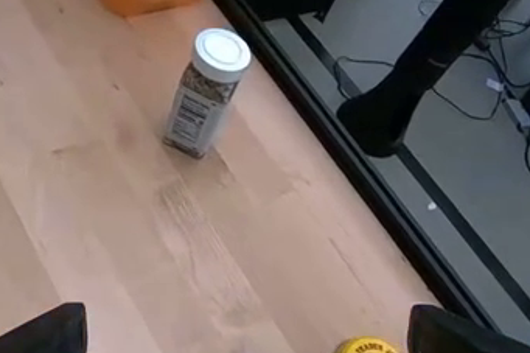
[request] What's the grasp width for the spice jar @ (219,56), in meters?
[reply] Looks like 0.041 metres.
[request] Give me a length estimate for the spice jar @ (219,56). [meters]
[reply] Roughly 0.109 metres.
